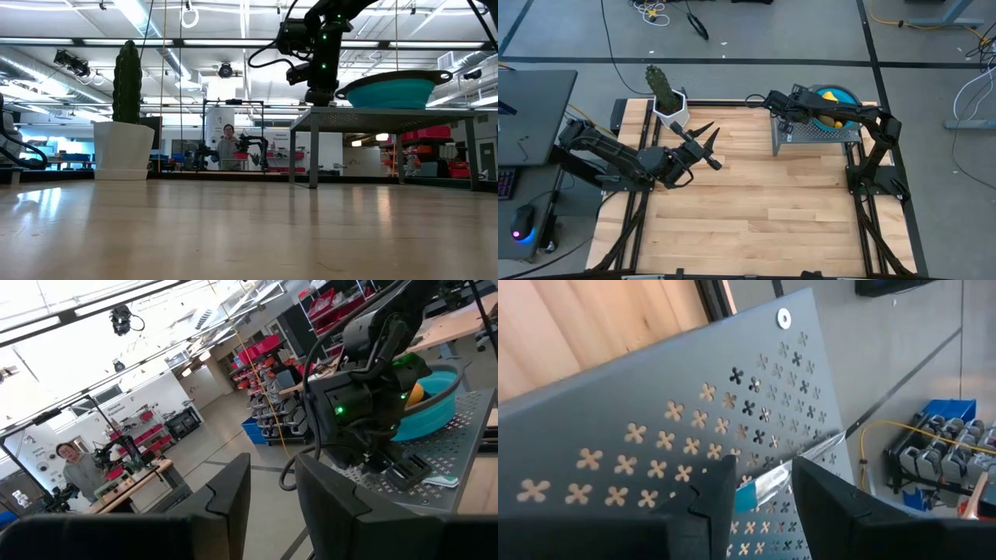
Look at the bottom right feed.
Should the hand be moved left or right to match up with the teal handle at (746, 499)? left
